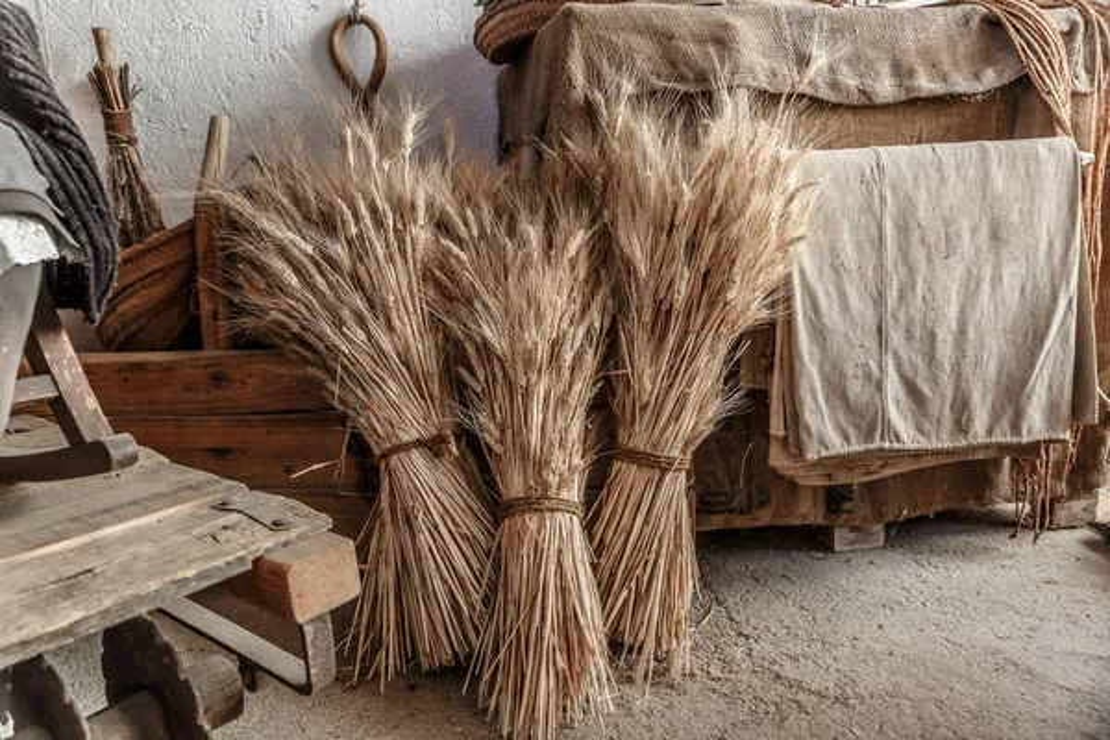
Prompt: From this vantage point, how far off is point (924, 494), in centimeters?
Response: About 199.0 cm.

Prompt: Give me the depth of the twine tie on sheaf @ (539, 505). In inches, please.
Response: About 61.4 in.

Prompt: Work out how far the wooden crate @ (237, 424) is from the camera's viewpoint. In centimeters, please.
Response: About 174.5 cm.

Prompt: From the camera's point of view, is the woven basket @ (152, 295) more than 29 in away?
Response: Yep.

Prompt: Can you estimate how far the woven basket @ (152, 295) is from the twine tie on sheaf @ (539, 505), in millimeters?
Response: About 817 mm.

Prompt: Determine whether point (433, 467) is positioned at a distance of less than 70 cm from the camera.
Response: Nope.

